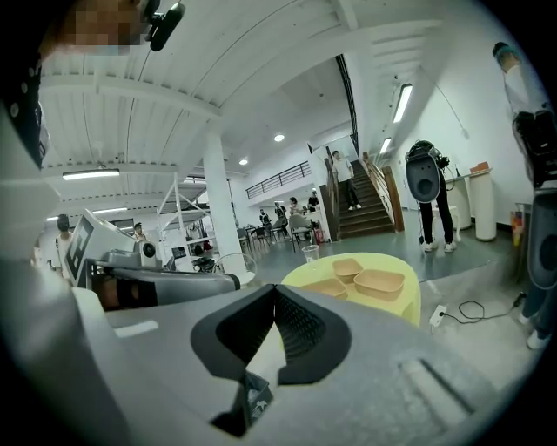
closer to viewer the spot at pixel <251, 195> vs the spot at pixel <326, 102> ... the spot at pixel <326, 102>
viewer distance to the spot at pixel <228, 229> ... 6.0 ft
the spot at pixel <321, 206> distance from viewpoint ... 9.4 ft
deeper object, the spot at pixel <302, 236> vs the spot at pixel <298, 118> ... the spot at pixel <298, 118>
